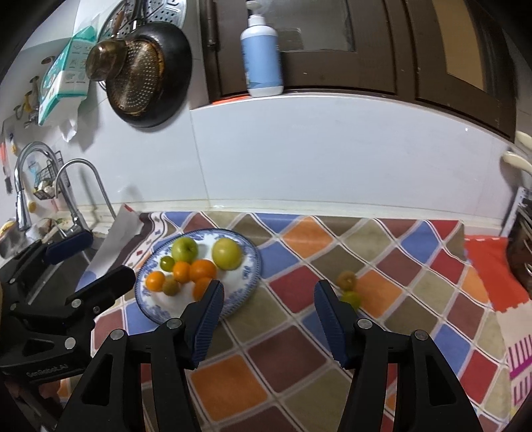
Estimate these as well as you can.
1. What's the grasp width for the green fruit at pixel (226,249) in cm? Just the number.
4.7
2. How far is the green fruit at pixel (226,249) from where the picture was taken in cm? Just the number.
30.4
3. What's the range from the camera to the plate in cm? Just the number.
25.8
